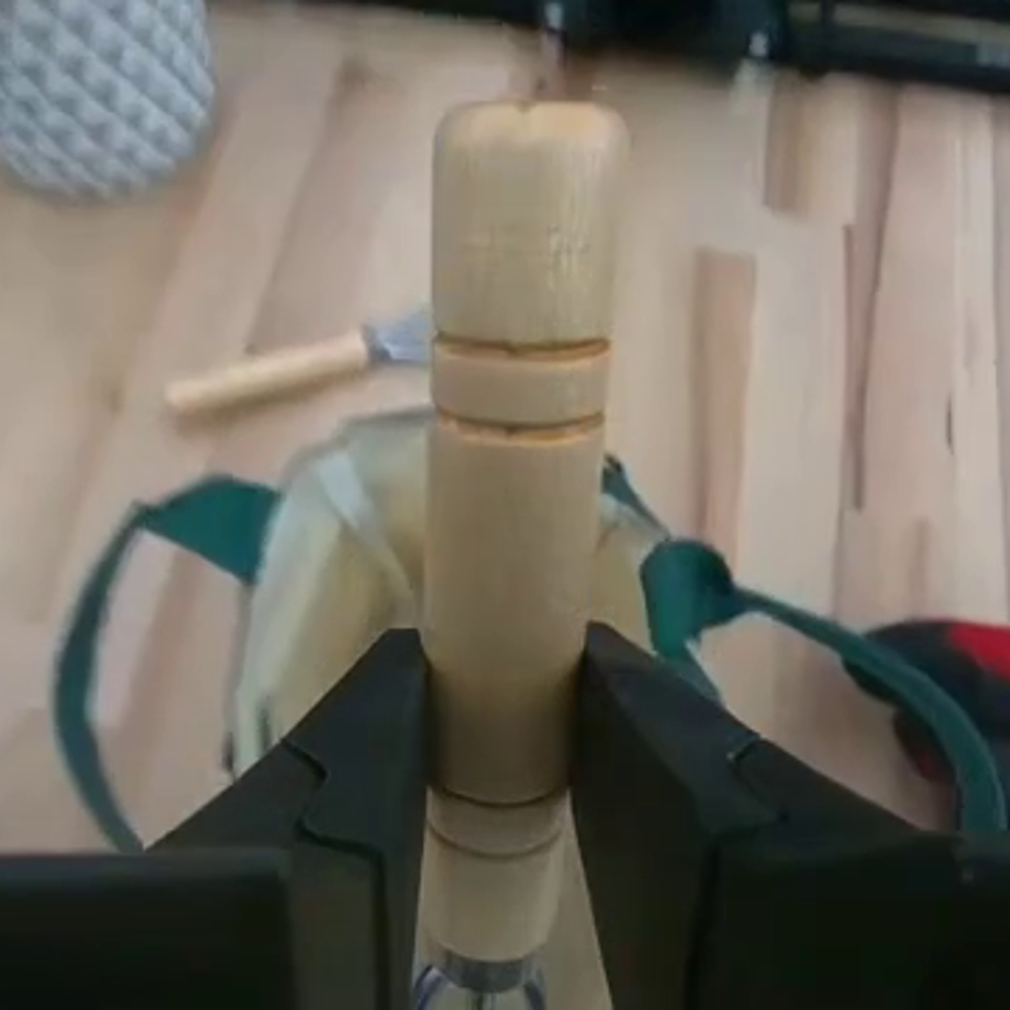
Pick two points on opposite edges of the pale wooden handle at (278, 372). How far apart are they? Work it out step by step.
Real size ≈ 9.1 cm
Opposite edges: (166, 401), (367, 350)
Size in pixels = sqrt((367 - 166)^2 + (401 - 350)^2) = 207 px
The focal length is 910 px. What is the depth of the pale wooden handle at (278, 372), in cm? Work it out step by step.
Depth = focal length * real size / size in pixels = 910 * 9.1 / 207 = 40.0 cm
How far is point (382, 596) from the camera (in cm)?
32.9
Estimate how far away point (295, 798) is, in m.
0.064
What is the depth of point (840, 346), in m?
0.421
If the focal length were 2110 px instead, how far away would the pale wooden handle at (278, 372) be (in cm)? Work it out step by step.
Depth = focal length * real size / size in pixels = 2110 * 9.1 / 207 = 92.8 cm
